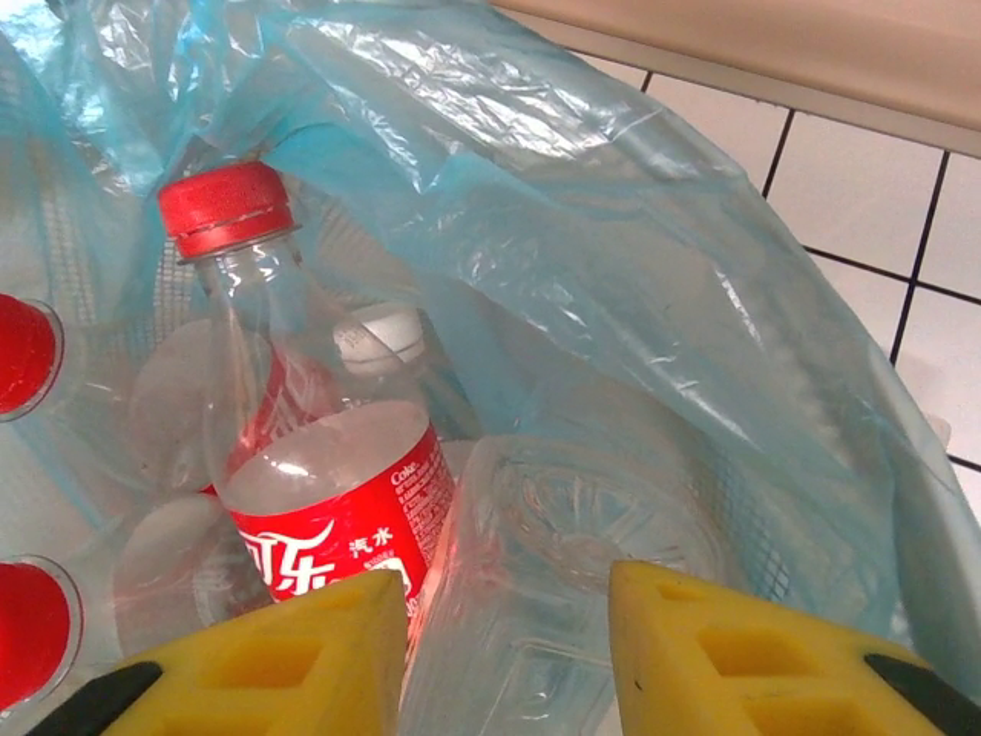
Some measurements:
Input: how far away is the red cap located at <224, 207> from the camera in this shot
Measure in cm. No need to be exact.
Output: around 14 cm
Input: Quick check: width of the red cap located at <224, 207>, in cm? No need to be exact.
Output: around 2 cm
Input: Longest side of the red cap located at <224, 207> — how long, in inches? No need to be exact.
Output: around 1 in
